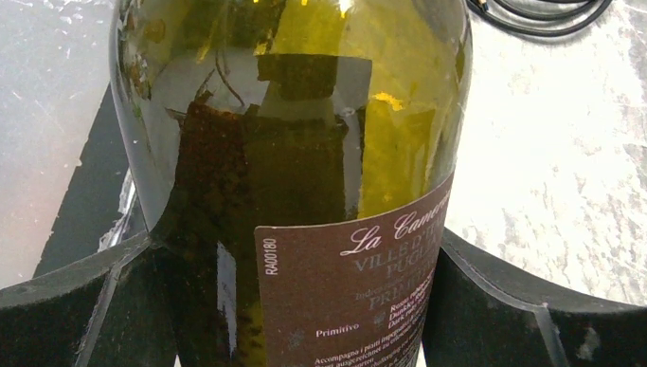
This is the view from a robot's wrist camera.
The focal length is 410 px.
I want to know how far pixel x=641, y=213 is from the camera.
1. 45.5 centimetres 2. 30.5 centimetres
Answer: 2.
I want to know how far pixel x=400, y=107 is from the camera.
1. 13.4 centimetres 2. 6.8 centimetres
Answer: 2.
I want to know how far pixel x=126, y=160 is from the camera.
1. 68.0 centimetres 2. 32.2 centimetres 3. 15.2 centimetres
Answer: 2.
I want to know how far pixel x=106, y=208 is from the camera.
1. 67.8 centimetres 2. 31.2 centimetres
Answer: 2.
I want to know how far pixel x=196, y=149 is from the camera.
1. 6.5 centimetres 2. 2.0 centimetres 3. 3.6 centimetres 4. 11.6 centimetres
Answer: 1.
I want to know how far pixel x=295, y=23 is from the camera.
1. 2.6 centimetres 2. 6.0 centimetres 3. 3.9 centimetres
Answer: 2.
